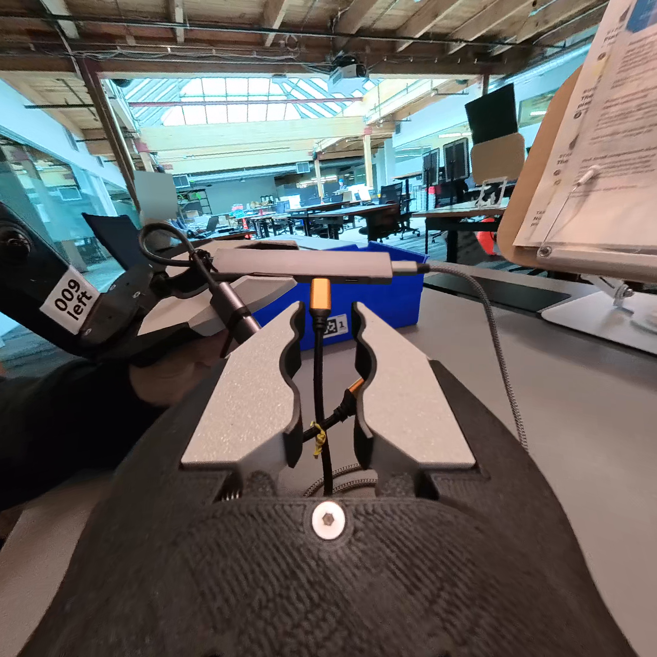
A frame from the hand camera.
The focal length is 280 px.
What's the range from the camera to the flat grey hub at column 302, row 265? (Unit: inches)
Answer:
6.3 inches
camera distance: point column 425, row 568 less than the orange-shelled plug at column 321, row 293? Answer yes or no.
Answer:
yes
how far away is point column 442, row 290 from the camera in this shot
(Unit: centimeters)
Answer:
55.3 centimeters
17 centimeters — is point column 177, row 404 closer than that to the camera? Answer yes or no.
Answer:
yes
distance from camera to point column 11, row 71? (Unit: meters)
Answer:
3.354 meters
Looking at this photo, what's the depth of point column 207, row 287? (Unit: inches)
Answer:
6.5 inches
